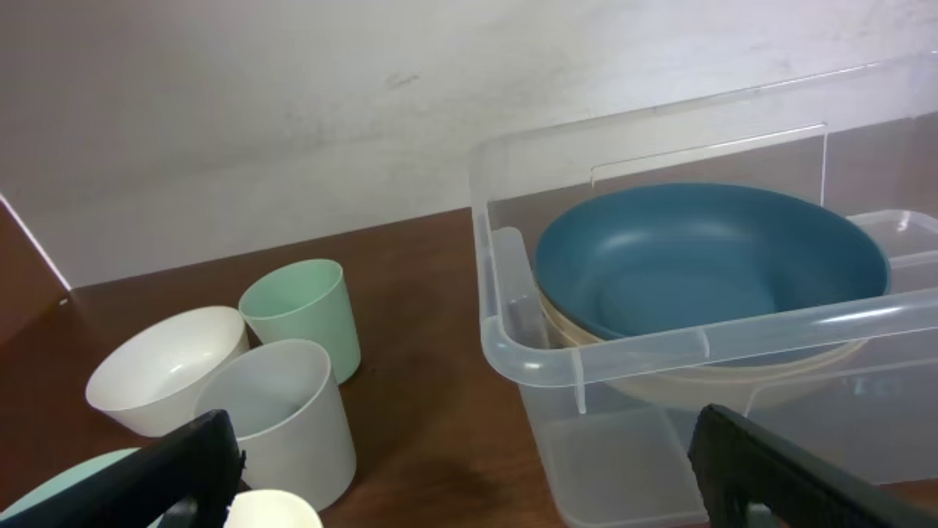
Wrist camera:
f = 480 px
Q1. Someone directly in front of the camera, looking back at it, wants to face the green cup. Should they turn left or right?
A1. right

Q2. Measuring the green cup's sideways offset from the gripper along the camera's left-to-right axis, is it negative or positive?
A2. negative

